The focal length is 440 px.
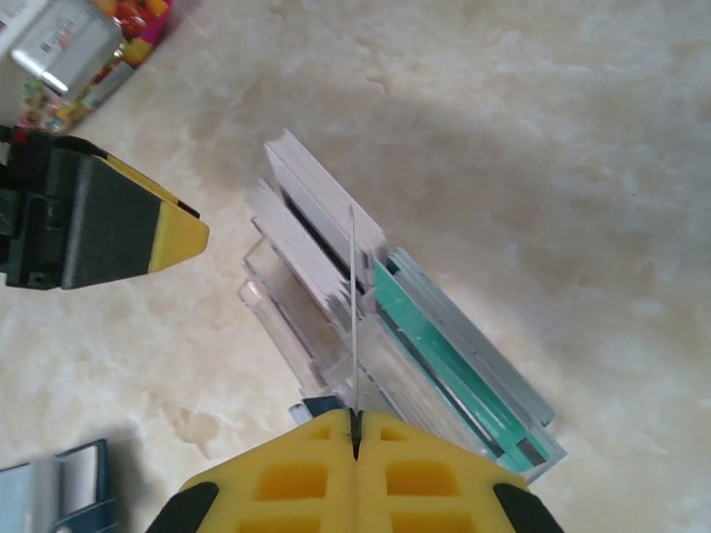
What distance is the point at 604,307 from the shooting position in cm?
25.3

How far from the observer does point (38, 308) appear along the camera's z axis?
43.3 centimetres

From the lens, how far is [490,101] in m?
0.319

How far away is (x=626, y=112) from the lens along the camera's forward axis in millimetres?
281

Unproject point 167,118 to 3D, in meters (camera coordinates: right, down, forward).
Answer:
(-0.194, -0.158, 0.447)

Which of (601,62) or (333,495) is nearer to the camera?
(333,495)

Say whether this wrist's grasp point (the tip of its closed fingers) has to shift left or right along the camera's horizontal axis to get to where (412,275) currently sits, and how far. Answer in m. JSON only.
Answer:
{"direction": "right", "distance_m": 0.023}

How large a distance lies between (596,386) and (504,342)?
0.054m

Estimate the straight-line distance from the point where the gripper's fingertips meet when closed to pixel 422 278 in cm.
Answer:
9.8

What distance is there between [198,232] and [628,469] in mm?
257

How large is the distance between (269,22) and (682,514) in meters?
0.496

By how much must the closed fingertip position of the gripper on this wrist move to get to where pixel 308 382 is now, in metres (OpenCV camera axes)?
(-0.033, 0.042, 0.209)

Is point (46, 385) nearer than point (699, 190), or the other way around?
point (699, 190)

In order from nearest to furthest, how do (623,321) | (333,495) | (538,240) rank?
(333,495)
(623,321)
(538,240)

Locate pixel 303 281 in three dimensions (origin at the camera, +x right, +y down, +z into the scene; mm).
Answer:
(-26, 5, 220)

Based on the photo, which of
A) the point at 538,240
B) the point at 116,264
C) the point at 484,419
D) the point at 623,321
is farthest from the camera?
the point at 538,240

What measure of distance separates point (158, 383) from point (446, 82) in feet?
1.085

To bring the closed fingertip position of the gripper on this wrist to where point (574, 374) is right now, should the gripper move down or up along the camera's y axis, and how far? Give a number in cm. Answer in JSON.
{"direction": "down", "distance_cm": 2.4}

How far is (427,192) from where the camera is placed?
31.6cm

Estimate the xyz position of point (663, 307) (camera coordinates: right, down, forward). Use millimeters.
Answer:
(173, 20, 242)

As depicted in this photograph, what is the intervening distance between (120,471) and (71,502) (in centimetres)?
3.6

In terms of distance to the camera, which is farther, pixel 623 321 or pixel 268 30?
pixel 268 30

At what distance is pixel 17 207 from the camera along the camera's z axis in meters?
0.178

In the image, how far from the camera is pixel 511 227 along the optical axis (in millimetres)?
287

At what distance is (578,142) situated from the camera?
287mm

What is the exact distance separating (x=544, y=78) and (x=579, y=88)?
25mm

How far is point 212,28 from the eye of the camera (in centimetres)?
46.5
